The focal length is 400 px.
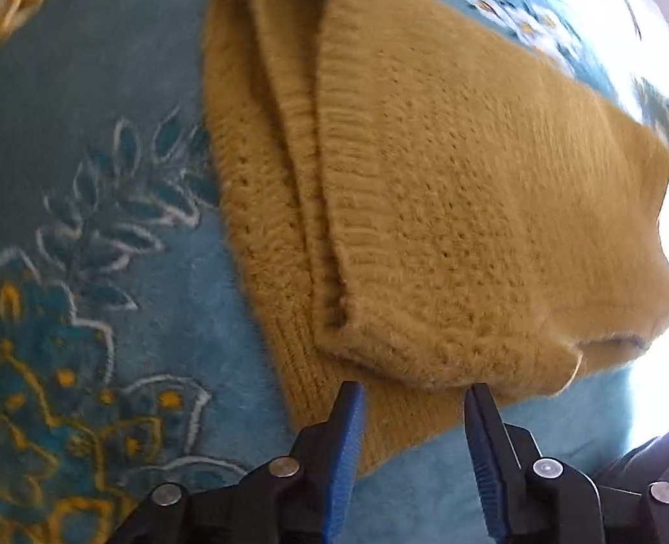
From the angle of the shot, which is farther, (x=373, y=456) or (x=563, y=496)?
(x=373, y=456)

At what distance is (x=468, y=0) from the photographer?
268 millimetres

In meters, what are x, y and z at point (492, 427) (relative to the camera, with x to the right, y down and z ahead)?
(0.039, 0.039, 0.089)

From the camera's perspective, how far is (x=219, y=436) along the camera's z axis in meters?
0.137

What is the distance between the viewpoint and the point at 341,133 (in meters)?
0.159

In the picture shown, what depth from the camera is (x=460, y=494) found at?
0.542 feet

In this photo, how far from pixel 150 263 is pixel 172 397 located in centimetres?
5.0

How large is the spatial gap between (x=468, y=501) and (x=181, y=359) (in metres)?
0.149

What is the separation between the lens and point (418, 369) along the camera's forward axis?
0.476 feet

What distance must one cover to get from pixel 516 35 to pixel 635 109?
25.7 centimetres

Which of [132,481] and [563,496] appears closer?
[563,496]

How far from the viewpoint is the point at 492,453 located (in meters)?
0.080

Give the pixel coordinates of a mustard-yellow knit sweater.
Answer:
(436,194)

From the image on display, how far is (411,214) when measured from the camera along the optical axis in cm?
16.1

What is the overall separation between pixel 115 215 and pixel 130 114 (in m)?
0.050

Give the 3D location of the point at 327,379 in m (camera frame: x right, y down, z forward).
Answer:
(-0.003, 0.041, 0.150)

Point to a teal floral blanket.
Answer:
[81,220]

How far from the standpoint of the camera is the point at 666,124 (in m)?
0.449

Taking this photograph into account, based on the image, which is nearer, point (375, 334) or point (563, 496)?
point (563, 496)
